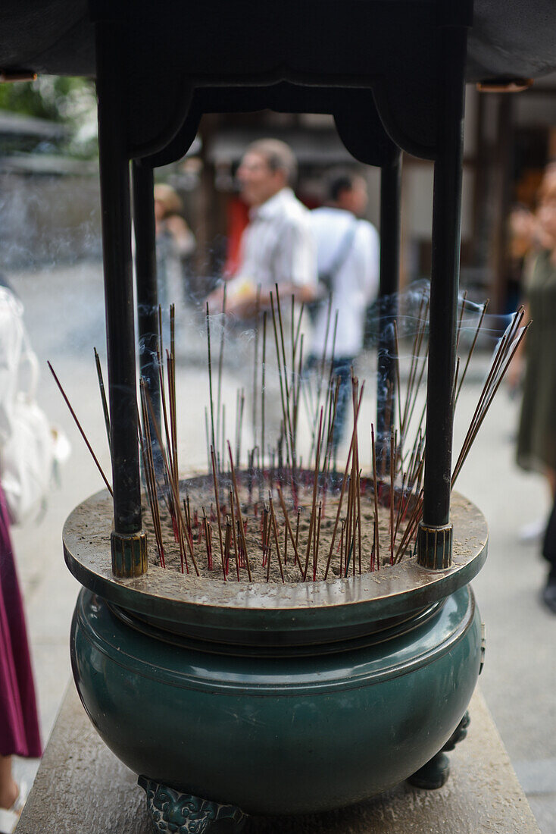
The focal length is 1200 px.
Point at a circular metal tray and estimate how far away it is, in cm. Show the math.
Position in the image: (270, 600)
Opposite edges: (70, 570), (463, 584)
Apparent size = √((463 − 70)² + (584 − 570)²) = 393 px
Real size ≈ 48.4 cm
Distance = focal length × real size / apparent size = 1200 × 48.4 / 393 = 147.8 cm
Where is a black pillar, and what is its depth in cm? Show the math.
Position in the image: (442, 292)
Opposite edges: (434, 567), (451, 4)
Apparent size = √((451 − 434)² + (567 − 4)²) = 563 px
Real size ≈ 70.1 cm
Distance = focal length × real size / apparent size = 1200 × 70.1 / 563 = 149.4 cm
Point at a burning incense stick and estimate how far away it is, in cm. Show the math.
Position in the image: (80, 428)
Opposite edges: (47, 362), (114, 495)
Apparent size = √((114 − 47)² + (495 − 362)²) = 149 px
Real size ≈ 18.9 cm
Distance = focal length × real size / apparent size = 1200 × 18.9 / 149 = 152.2 cm
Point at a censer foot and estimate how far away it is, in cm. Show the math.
Position in the image: (439, 761)
Opposite edges: (422, 787), (469, 713)
Apparent size = √((469 − 422)² + (787 − 713)²) = 88 px
Real size ≈ 12.5 cm
Distance = focal length × real size / apparent size = 1200 × 12.5 / 88 = 170.5 cm
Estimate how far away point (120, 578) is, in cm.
150.8
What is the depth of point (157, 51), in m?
1.46
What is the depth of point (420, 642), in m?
1.54
